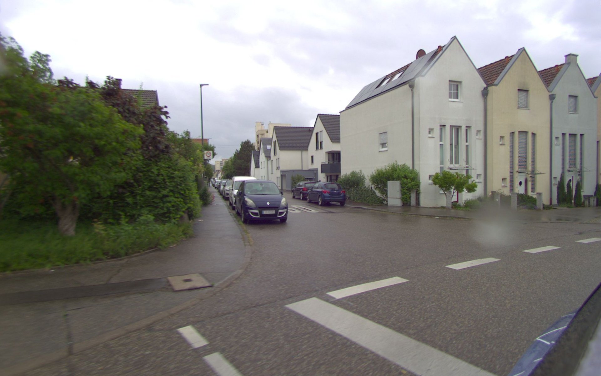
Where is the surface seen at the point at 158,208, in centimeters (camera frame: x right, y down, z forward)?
(-361, 60, 815)

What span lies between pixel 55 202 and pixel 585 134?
3125 centimetres

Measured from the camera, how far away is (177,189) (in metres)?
8.49

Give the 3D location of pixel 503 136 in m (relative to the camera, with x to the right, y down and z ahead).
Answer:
(13.30, -2.94, 20.00)

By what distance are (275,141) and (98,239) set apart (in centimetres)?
4357

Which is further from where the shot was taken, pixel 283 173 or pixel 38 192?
pixel 283 173

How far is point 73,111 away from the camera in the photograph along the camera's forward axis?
5.67 m

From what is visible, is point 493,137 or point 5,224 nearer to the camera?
point 5,224

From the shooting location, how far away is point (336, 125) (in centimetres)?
3900

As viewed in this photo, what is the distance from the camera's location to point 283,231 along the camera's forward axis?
1001 centimetres

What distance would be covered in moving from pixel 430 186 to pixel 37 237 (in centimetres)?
1823

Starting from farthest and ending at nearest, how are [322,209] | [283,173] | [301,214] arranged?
[283,173] → [322,209] → [301,214]

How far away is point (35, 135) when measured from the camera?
209 inches

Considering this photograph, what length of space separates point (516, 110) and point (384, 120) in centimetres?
825

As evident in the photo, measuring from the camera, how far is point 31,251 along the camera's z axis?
17.4ft

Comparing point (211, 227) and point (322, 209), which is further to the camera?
point (322, 209)

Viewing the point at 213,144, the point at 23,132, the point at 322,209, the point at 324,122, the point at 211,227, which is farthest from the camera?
the point at 324,122

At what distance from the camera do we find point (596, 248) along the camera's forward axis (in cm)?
762

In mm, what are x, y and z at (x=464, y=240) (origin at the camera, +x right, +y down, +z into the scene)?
(4493, 1453, 8329)

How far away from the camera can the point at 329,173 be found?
3835cm

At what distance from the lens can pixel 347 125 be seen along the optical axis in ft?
87.1

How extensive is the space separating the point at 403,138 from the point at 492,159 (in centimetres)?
583

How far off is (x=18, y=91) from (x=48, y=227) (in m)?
3.02
